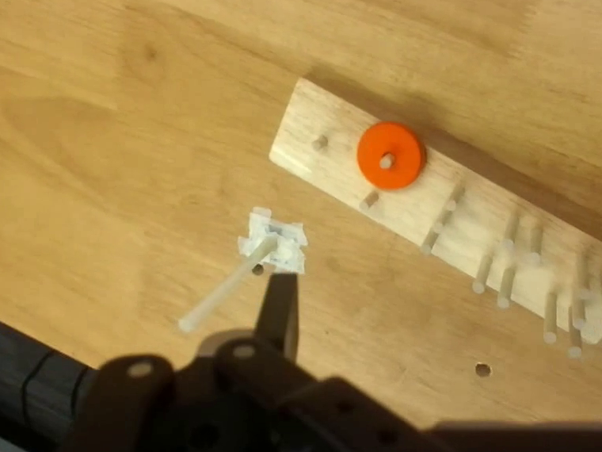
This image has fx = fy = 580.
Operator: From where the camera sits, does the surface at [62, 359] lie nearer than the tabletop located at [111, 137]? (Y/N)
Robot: N.
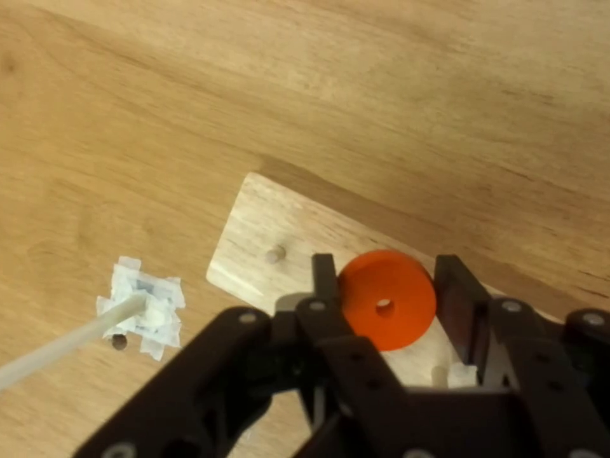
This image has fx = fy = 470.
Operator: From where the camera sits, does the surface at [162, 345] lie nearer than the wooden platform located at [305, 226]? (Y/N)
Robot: N.
